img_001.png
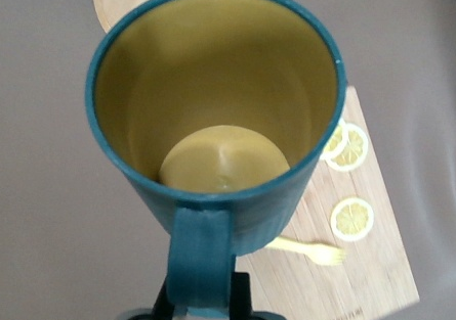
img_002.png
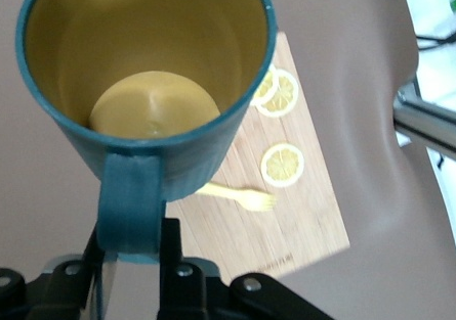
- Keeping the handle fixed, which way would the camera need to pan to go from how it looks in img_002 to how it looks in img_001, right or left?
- Left
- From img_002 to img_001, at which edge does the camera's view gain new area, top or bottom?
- Top
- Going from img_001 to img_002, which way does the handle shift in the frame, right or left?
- Left
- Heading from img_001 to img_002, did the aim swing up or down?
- Down
